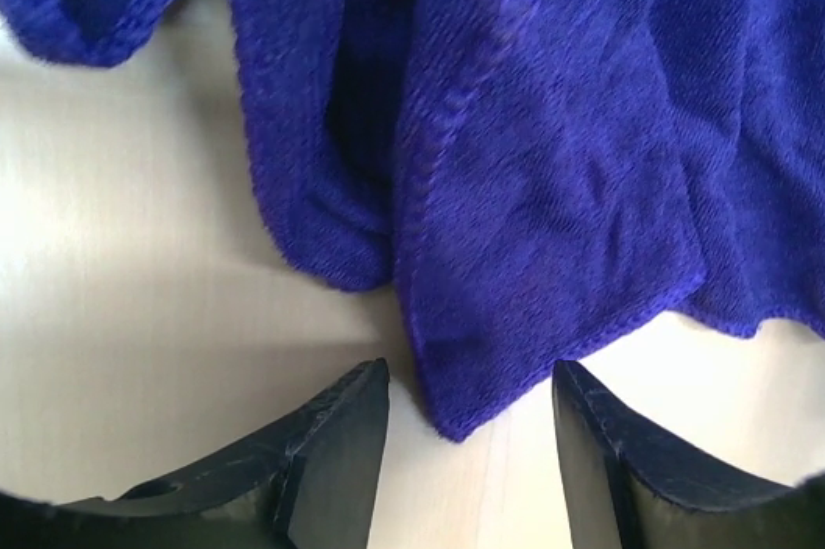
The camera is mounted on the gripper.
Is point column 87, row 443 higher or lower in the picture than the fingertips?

Point column 87, row 443 is lower in the picture.

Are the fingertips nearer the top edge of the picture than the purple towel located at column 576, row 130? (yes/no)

No.

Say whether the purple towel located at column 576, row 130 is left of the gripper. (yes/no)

no

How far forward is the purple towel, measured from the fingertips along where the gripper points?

0.047m from the fingertips.

